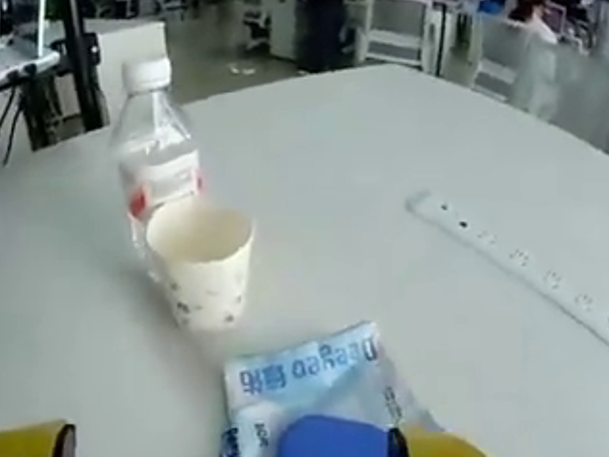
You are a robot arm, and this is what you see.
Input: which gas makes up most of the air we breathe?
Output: nitrogen
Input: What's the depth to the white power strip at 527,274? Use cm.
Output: Around 35.9 centimetres.
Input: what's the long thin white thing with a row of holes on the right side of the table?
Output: it's a power strip.
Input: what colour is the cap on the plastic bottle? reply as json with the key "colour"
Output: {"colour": "white"}
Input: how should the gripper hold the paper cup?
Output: gently, so it doesn't crush
